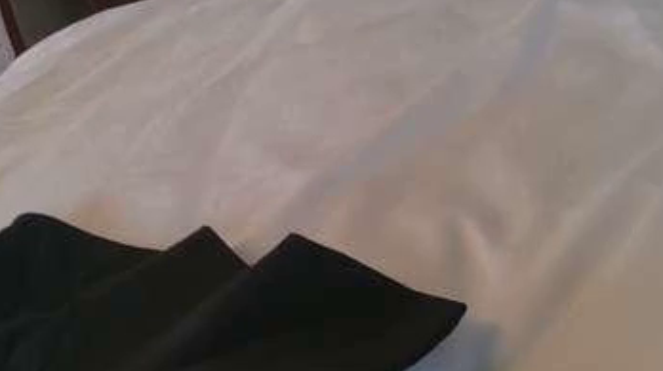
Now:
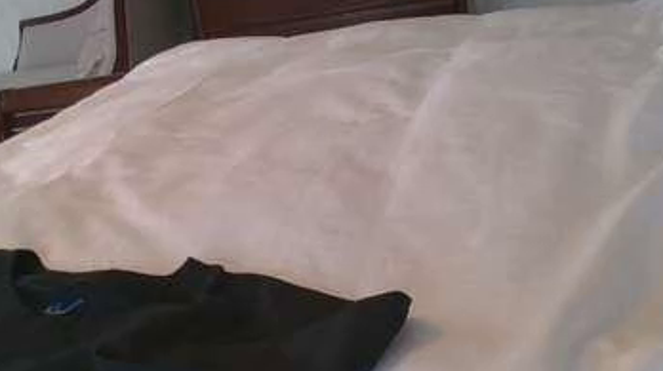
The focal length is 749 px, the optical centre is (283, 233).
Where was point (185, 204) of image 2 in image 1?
[7, 191]
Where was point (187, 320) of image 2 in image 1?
out of view
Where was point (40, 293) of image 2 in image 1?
out of view
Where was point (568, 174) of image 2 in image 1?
[434, 36]
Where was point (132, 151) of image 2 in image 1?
out of view
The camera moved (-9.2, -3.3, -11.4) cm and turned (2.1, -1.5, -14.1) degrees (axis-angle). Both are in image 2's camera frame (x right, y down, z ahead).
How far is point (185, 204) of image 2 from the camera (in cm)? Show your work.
Match in image 1: (7, 191)
Lens distortion: small
Corrected for the turn = (7, 191) rotated by (-2.1, 1.5, 14.1) degrees = (45, 156)
Shift in x = 45 - 185 = -140 px
Pixels from centre = 45 - 283 = -238 px
Depth = (focal length × move right - pixels from centre × move ahead) / shift = (749 × (-9.2) - (-238) × (-11.4)) / (-140) = (-6890.8 - 2713.2) / (-140) = -9604 / (-140) = 68.6 cm
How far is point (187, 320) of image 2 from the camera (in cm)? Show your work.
Match in image 1: out of view, so can't triangulate
Estimated depth ≈ 46.2 cm
